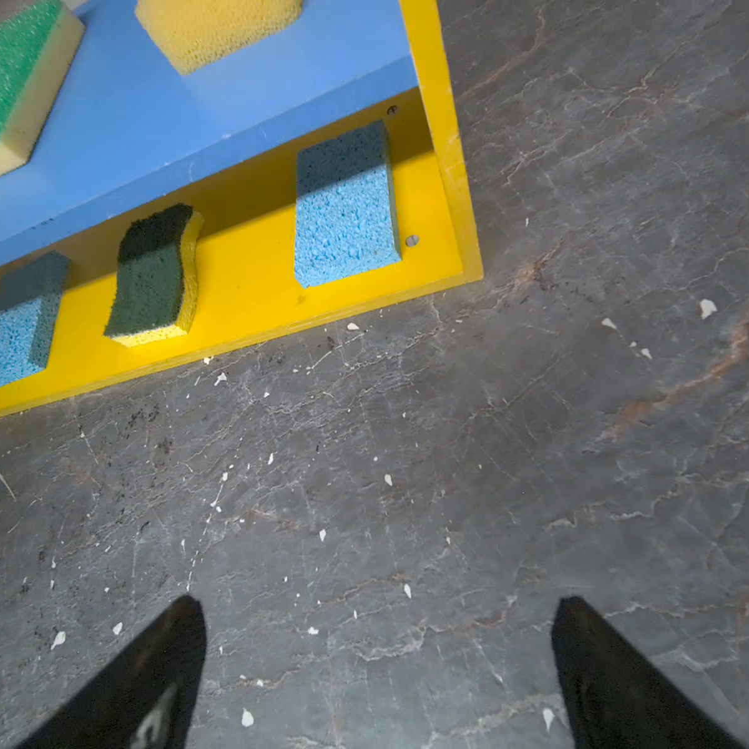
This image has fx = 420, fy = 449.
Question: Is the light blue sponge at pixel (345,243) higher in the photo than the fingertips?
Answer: yes

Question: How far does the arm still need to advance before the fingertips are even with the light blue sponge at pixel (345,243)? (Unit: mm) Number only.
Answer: 239

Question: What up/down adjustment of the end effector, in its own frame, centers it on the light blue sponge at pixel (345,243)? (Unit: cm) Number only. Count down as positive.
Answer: -3.4

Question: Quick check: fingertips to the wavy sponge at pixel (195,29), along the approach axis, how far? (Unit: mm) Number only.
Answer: 172

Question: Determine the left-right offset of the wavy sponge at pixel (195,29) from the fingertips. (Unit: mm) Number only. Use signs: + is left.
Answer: 87

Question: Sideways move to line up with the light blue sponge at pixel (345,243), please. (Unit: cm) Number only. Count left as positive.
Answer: 3.0

